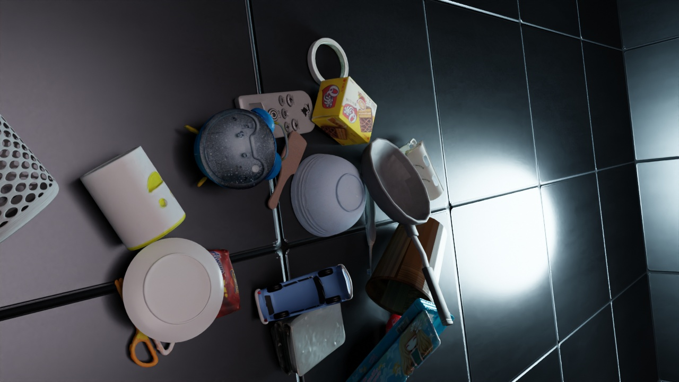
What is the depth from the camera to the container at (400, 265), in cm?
94.9
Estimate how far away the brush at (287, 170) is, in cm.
81.3
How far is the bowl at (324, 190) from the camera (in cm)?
85.4
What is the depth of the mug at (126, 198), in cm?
60.9
